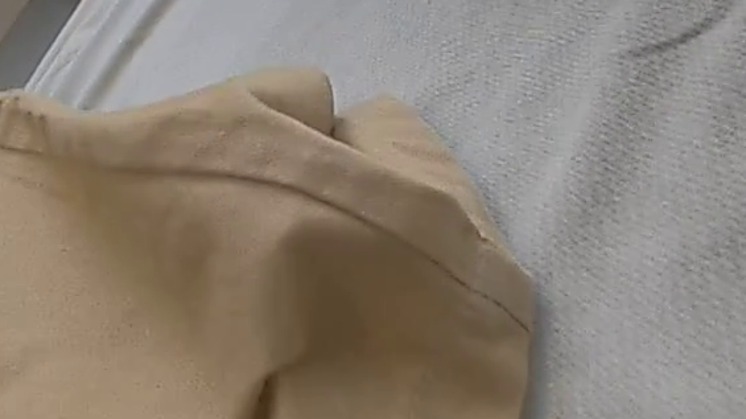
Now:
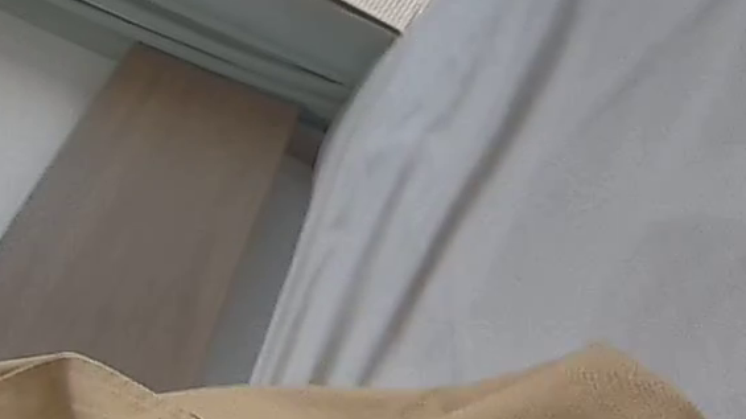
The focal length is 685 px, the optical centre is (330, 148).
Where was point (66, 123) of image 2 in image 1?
out of view
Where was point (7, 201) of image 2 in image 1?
out of view
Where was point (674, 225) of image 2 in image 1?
out of view
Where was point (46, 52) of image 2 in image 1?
out of view
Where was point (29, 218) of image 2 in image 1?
out of view
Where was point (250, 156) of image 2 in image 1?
out of view
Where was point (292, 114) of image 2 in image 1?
out of view
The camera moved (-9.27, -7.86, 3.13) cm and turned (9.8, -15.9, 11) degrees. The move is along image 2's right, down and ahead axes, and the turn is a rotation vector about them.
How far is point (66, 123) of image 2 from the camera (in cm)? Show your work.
In image 1: out of view, so can't triangulate
Depth ≈ 135.1 cm
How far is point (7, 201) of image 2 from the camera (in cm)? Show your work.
In image 1: out of view, so can't triangulate
Depth ≈ 119.1 cm
